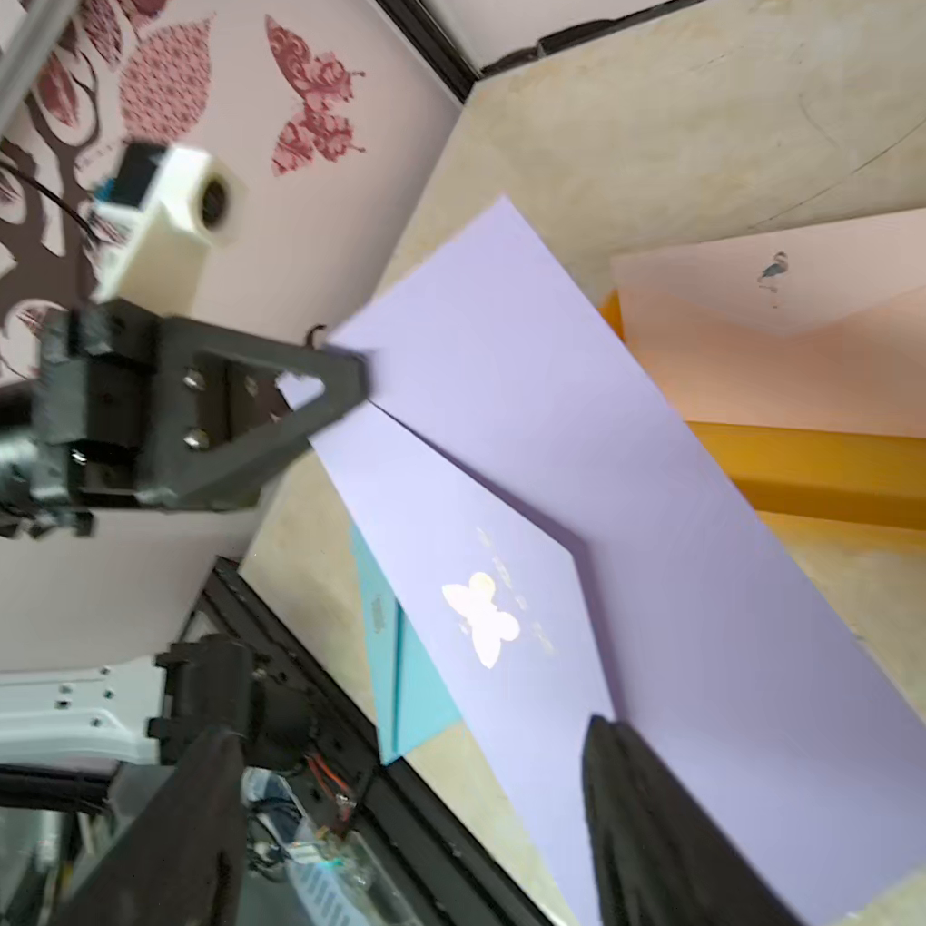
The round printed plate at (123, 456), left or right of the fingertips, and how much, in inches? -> No round printed plate in this image
